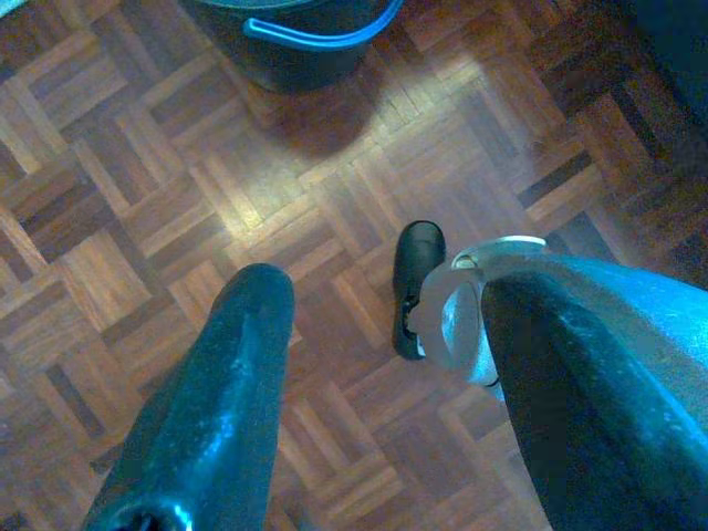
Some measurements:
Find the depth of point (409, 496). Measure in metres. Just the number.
0.663
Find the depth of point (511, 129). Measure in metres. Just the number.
0.643
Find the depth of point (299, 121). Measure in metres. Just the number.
0.644
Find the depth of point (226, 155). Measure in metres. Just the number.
0.647
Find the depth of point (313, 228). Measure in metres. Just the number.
0.649
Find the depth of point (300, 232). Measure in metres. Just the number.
0.650
